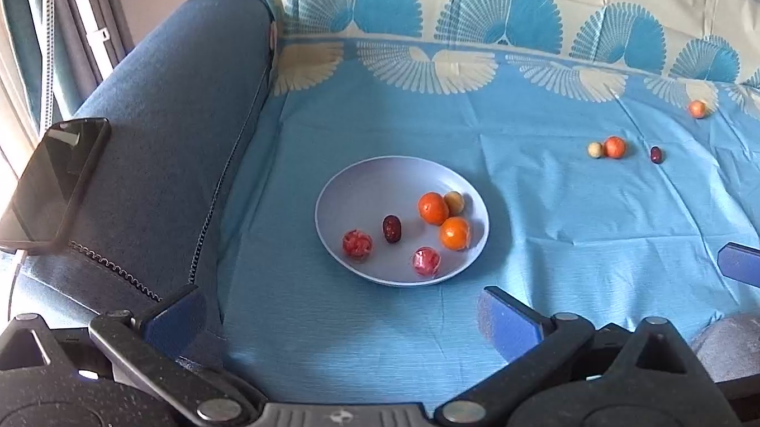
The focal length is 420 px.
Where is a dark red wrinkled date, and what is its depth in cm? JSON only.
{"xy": [392, 228], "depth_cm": 44.9}
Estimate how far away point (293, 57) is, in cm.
74.7
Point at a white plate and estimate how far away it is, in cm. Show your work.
Position in the image: (370, 190)
Opposite edges: (315, 221), (488, 221)
Size in the image = 488 - 315 = 173 px
True size ≈ 19.4 cm
Depth = focal length × true size / size in the image = 420 × 19.4 / 173 = 47.1 cm
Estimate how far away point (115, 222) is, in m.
0.305
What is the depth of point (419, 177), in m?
0.513
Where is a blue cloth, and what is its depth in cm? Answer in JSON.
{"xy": [606, 240], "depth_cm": 43.9}
